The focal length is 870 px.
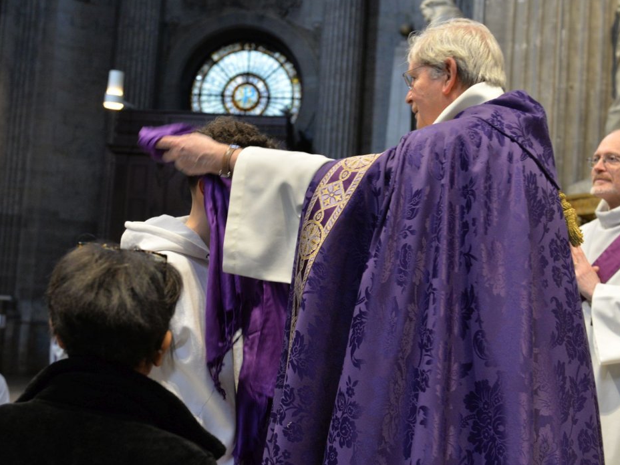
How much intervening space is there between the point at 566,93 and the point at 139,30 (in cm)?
1239

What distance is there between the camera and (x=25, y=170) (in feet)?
54.2

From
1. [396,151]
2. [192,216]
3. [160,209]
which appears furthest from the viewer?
[160,209]

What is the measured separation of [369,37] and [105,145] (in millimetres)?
5498

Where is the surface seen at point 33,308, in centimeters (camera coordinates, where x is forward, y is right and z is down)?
(1610, -512, 141)

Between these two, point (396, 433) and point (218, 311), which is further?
point (218, 311)

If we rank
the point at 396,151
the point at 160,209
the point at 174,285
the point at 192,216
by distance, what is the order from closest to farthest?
1. the point at 174,285
2. the point at 396,151
3. the point at 192,216
4. the point at 160,209

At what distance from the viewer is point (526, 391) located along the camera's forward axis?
1.75 m

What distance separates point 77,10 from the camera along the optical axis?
17.1 meters

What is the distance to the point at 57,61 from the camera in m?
16.8

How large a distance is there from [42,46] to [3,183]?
2.75 meters

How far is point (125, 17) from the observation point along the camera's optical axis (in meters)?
17.0

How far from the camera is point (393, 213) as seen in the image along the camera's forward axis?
1916 millimetres

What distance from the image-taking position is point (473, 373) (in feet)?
5.93

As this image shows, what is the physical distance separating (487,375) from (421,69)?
80 cm

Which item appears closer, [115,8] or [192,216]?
[192,216]

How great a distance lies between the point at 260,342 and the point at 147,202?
43.8 ft

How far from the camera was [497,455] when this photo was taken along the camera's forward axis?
68.1 inches

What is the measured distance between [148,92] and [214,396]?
15.1m

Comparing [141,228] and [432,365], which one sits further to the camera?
[141,228]

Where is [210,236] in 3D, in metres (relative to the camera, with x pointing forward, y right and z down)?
(2.29, -0.26, 0.01)

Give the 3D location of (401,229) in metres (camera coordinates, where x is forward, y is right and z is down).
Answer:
(1.89, 0.20, -0.01)

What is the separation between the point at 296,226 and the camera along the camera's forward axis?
2151mm
